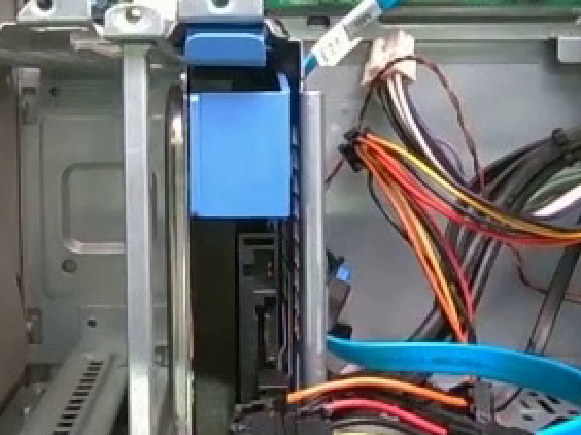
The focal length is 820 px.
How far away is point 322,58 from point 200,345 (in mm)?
116

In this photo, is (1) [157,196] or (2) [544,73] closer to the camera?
(1) [157,196]

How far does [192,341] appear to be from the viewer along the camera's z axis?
18.1 centimetres

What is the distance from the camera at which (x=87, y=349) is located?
32.8 centimetres

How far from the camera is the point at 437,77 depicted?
1.057ft

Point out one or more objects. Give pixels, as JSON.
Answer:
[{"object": "loose blue ribbon cable", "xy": [544, 370]}]

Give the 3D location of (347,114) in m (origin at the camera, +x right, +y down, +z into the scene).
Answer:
(0.022, -0.041, 0.321)

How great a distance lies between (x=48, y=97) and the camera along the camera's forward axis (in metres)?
0.32

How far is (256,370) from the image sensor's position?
183 mm

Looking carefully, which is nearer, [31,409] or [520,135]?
[31,409]

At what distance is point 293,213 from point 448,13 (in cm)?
16.6

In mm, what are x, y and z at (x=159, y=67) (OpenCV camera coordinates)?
(-29, -33, 176)

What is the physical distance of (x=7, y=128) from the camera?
0.30m

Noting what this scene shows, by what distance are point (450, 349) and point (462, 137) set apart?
0.12 metres

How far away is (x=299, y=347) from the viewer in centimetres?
18.9

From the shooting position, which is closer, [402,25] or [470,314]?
[470,314]

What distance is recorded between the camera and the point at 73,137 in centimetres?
32.1

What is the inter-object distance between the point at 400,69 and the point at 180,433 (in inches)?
6.76
